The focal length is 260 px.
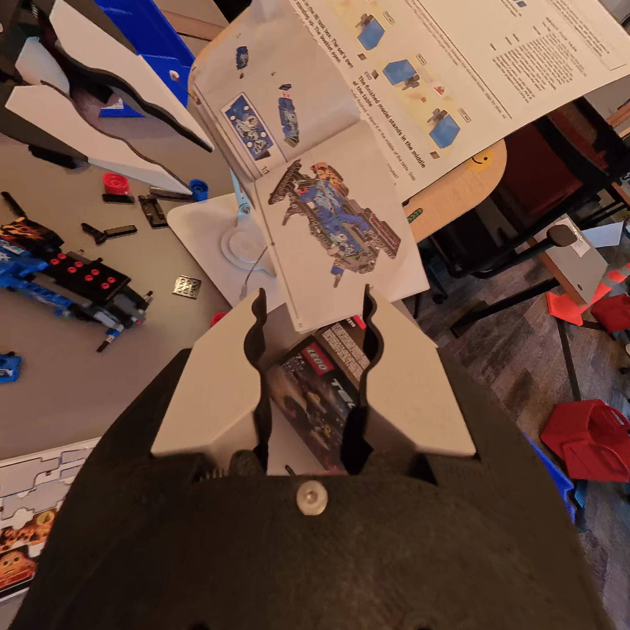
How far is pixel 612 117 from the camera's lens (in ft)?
13.067

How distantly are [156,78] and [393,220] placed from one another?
0.663 feet

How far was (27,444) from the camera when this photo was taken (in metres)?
0.258

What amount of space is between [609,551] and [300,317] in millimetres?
2660

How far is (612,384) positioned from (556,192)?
2.825m

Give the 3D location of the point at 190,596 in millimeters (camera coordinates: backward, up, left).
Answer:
(-38, -41, 18)

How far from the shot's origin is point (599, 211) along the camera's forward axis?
3.354m

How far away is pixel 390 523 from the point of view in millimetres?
46

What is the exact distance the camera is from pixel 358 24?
0.275 metres

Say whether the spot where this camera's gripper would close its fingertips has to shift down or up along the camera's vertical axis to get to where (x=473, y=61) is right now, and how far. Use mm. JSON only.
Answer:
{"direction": "up", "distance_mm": 231}

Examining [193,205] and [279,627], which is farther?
[193,205]

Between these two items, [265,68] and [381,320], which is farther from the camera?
[265,68]

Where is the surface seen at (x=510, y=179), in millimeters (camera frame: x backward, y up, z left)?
(-1006, 516, -744)

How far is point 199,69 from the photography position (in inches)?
12.18

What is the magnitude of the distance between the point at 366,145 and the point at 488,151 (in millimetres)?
117

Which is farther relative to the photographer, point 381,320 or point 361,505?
point 381,320

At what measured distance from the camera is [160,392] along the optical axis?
75 mm

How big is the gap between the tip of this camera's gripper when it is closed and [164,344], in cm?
28.2

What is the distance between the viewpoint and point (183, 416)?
0.224ft

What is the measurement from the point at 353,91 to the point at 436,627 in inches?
14.33

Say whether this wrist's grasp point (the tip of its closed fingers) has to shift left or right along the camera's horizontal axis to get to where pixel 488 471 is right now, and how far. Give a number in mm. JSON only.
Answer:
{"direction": "right", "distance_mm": 37}

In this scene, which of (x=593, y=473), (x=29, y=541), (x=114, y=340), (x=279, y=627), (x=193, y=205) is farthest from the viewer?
(x=593, y=473)

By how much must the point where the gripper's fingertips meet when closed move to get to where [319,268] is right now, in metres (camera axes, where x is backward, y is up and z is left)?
(-0.080, 0.026, -0.003)

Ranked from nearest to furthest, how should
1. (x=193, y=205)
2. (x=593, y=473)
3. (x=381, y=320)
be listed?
(x=381, y=320)
(x=193, y=205)
(x=593, y=473)

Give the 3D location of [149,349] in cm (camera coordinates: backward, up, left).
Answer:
(-33.6, -4.4, 21.1)

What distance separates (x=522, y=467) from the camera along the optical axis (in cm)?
5.8

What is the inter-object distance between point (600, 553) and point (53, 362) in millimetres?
2702
